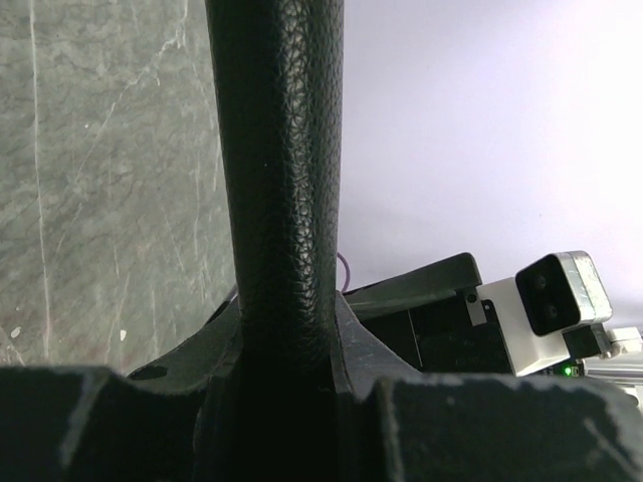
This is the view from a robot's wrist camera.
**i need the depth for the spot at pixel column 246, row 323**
8.4 centimeters

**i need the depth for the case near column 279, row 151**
6.8 centimeters

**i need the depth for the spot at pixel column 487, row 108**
68.8 centimeters

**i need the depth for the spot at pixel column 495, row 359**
25.5 centimeters

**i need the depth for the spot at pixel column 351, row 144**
74.9 centimeters

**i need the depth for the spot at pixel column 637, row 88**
64.4 centimeters

